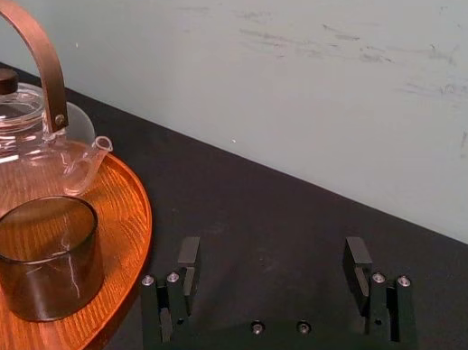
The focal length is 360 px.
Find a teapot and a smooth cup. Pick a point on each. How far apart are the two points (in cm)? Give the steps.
Teapot: at (36, 147), depth ~ 29.8 cm
Smooth cup: at (44, 246), depth ~ 28.3 cm
Offset in the image plane ~ 8.1 cm
Depth offset = 29.8 - 28.3 = 1.5 cm
Total distance = sqrt(offset in the image plane**2 + depth offset**2) = sqrt(8.1**2 + 1.5**2) = 8.2 cm
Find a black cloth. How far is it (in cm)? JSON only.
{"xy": [273, 230], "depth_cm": 35.9}
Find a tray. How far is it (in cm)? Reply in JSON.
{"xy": [117, 194], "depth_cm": 36.6}
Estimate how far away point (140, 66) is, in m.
0.505
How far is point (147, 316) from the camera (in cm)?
14.3
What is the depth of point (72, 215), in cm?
27.4
